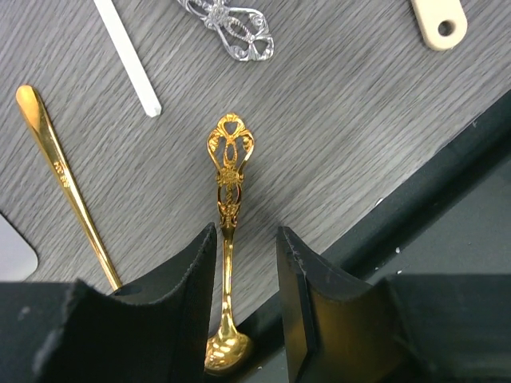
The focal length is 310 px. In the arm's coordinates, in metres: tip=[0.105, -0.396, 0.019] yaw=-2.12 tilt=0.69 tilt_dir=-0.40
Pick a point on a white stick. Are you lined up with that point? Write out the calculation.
White stick: pixel (110, 17)
Where the gripper would land, going straight down: (250, 228)
Offset right in the image: about -0.062 m
Offset up in the image: about 0.095 m
Image right, in the arm's axes = (cos(yaw), sin(yaw)) = (cos(-2.12), sin(-2.12)) = (-0.522, -0.853)
Image up, in the arm's axes = (-sin(yaw), cos(yaw)) = (0.853, -0.522)
Move = offset right * image right + offset up * image up = -0.062 * (-0.522, -0.853) + 0.095 * (0.853, -0.522) = (0.113, 0.003) m
Goal = tip + move = (0.105, -0.396) + (0.113, 0.003) = (0.218, -0.393) m
Length of the move = sqrt(0.113^2 + 0.003^2) = 0.113 m
Lined up (within 0.02 m)? 0.113 >= 0.02, so no
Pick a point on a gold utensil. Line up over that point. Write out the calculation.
Gold utensil: pixel (30, 104)
Where the gripper would land, going straight down: (250, 228)
Offset right in the image: about -0.108 m
Offset up in the image: about 0.059 m
Image right, in the arm's axes = (cos(yaw), sin(yaw)) = (cos(-2.12), sin(-2.12)) = (-0.522, -0.853)
Image up, in the arm's axes = (-sin(yaw), cos(yaw)) = (0.853, -0.522)
Move = offset right * image right + offset up * image up = -0.108 * (-0.522, -0.853) + 0.059 * (0.853, -0.522) = (0.107, 0.061) m
Goal = tip + move = (0.105, -0.396) + (0.107, 0.061) = (0.212, -0.335) m
Length of the move = sqrt(0.107^2 + 0.061^2) = 0.123 m
Lined up to begin with (within 0.02 m)? 0.123 >= 0.02, so no
